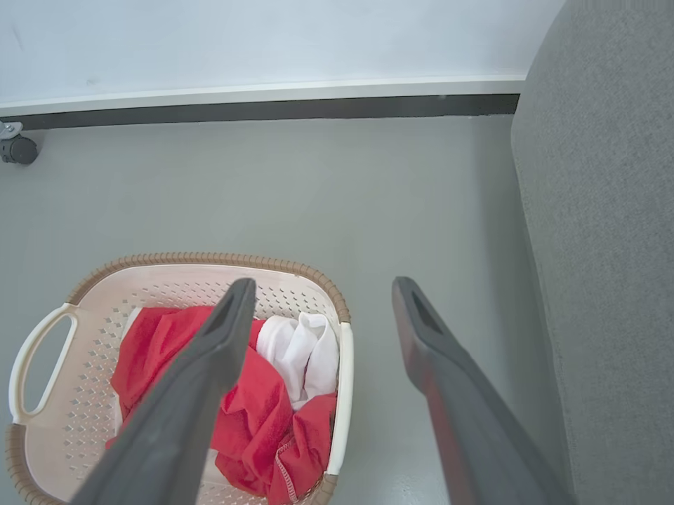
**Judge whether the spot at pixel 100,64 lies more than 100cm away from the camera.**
no

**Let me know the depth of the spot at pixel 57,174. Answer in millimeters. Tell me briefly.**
From the lens, the spot at pixel 57,174 is about 645mm away.

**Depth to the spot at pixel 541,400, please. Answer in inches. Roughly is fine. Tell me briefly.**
Along the camera's viewing axis, the spot at pixel 541,400 is 14in out.

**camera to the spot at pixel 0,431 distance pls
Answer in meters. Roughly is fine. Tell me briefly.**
Relative to the camera, the spot at pixel 0,431 sits at a depth of 0.42m.

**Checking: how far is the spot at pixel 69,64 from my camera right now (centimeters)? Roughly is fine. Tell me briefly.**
From where the picture was taken, the spot at pixel 69,64 is about 59cm away.

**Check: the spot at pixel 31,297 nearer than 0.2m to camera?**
no

